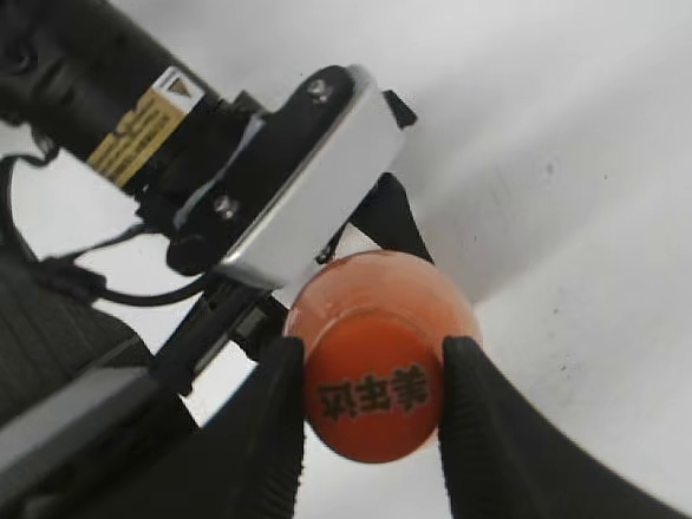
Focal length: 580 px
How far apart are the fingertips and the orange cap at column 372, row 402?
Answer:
7 mm
